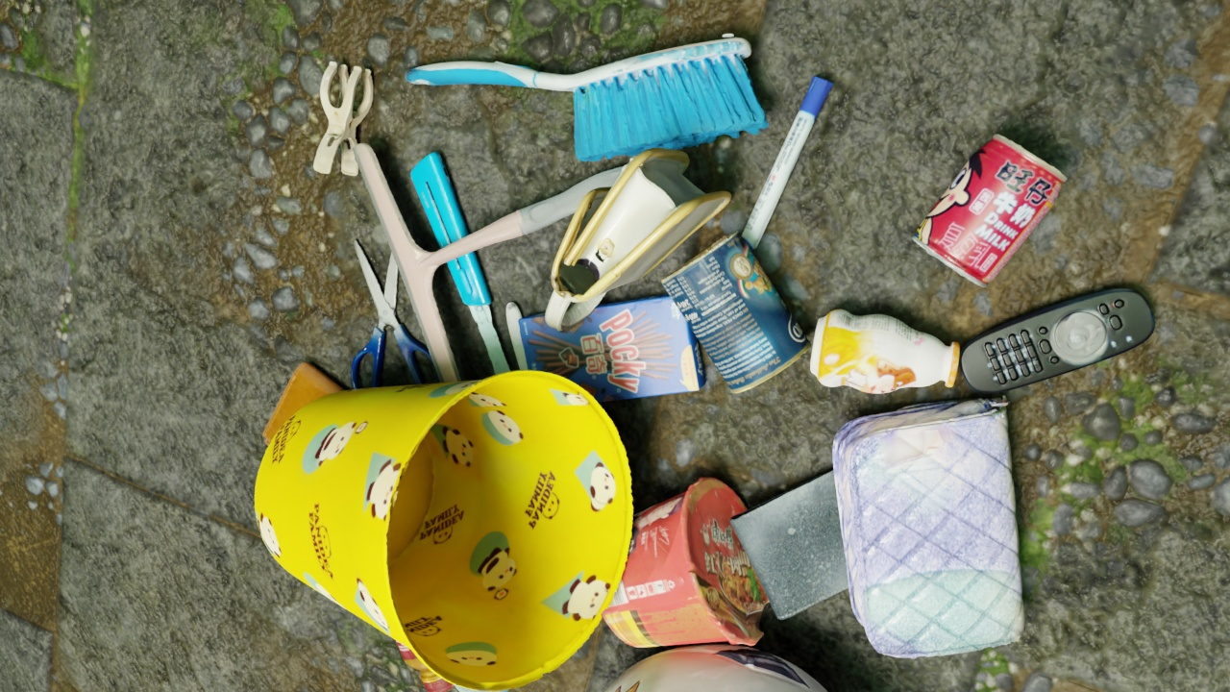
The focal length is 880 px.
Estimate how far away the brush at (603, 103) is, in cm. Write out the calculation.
Edge pixels: (406, 78), (750, 46)
Physical size across the line of sight ≈ 28.6 cm
Size in pixels = √((750 - 406)² + (78 - 46)²) = 345 px
Distance = focal length · physical size / size in pixels = 880 · 28.6 / 345 = 73.0 cm
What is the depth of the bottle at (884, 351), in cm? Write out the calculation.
Edge pixels: (811, 347), (958, 366)
Physical size across the line of sight ≈ 11.6 cm
Size in pixels = √((958 - 811)² + (366 - 347)²) = 148 px
Distance = focal length · physical size / size in pixels = 880 · 11.6 / 148 = 69.0 cm
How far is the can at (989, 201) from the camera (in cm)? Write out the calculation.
Edge pixels: (1032, 153), (947, 266)
Physical size across the line of sight ≈ 10.3 cm
Size in pixels = √((1032 - 947)² + (266 - 153)²) = 141 px
Distance = focal length · physical size / size in pixels = 880 · 10.3 / 141 = 64.3 cm
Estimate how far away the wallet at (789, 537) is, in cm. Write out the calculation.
Edge pixels: (780, 495), (829, 598)
Physical size across the line of sight ≈ 9.6 cm
Size in pixels = √((829 - 780)² + (598 - 495)²) = 114 px
Distance = focal length · physical size / size in pixels = 880 · 9.6 / 114 = 74.1 cm
